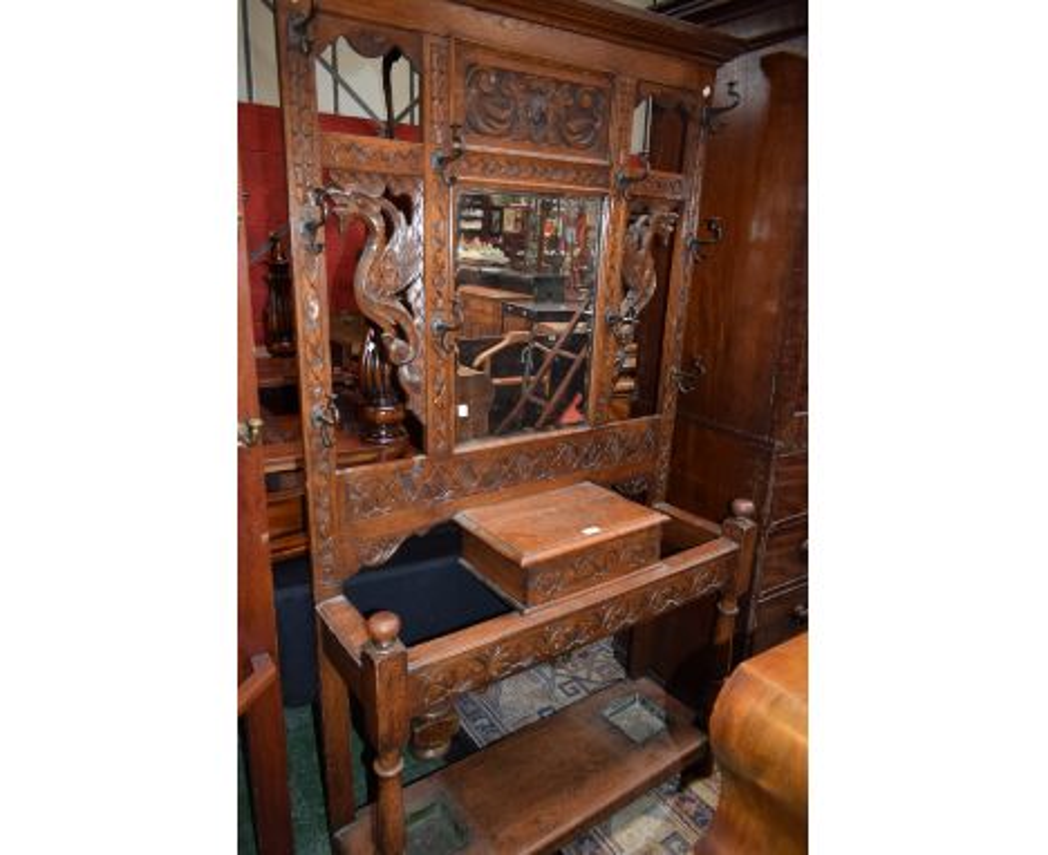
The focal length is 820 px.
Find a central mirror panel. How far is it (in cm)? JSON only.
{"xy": [525, 309], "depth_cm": 201.0}
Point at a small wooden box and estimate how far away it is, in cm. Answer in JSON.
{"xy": [558, 542], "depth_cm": 184.3}
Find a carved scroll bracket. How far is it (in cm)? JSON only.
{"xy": [379, 265], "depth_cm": 170.2}
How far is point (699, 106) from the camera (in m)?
2.022
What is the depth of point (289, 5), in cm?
147.9
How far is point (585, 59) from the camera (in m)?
1.814
